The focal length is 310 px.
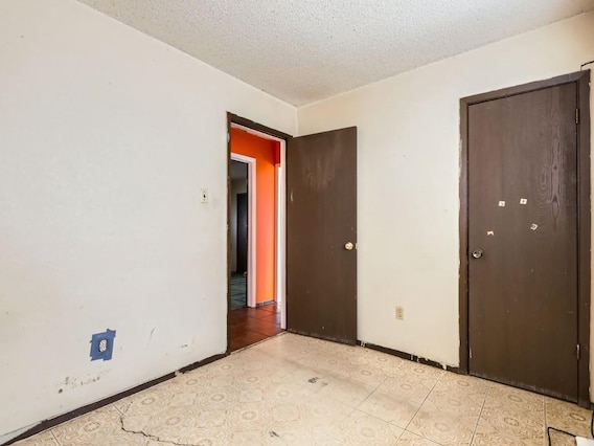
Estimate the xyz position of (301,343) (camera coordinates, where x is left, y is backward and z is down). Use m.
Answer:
(-0.05, -2.92, 1.14)

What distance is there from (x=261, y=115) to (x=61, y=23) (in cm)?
156

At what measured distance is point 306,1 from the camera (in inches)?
70.4

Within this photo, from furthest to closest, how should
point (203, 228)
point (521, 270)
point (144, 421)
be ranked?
point (203, 228) > point (521, 270) > point (144, 421)

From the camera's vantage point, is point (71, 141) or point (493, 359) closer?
point (71, 141)

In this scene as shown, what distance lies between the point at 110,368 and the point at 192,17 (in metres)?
2.25

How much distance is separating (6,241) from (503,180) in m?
2.96

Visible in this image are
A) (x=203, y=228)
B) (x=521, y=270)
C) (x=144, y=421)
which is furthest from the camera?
(x=203, y=228)

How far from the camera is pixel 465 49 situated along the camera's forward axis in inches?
88.9

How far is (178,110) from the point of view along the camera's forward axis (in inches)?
90.7

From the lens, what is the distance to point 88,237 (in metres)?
1.86

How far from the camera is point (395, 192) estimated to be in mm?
2641

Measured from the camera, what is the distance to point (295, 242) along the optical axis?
3239 mm

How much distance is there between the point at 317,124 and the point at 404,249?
61.3 inches

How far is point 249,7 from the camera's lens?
1852mm

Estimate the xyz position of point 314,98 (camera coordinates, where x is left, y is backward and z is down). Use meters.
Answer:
(-0.18, -3.15, -1.26)

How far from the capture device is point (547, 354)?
1956 millimetres

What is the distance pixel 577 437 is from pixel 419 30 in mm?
2487

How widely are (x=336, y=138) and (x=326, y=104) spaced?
46 cm

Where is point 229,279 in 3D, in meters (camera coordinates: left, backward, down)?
(0.57, -2.64, 0.47)

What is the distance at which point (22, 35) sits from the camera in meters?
1.65

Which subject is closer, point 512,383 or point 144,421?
point 144,421

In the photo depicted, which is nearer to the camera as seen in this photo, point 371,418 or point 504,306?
point 371,418
